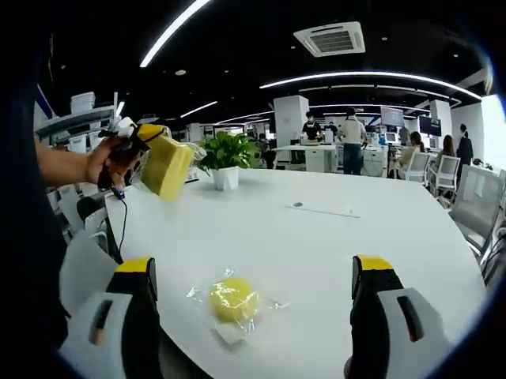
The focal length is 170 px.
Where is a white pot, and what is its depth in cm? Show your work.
Location: (225, 177)
Opposite edges: (214, 180), (237, 177)
Size in pixels = sqrt((237 - 214)**2 + (180 - 177)**2) = 23 px
True size ~ 13.0 cm
Depth = focal length * true size / size in pixels = 170 * 13.0 / 23 = 96.1 cm
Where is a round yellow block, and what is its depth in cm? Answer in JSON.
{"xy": [232, 296], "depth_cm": 22.3}
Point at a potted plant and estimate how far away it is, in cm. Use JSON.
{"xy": [231, 153], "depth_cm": 85.0}
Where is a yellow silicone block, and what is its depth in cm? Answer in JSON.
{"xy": [169, 159], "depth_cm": 20.9}
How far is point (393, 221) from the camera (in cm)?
39.8
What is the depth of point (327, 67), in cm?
284.6
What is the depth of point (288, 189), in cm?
84.2
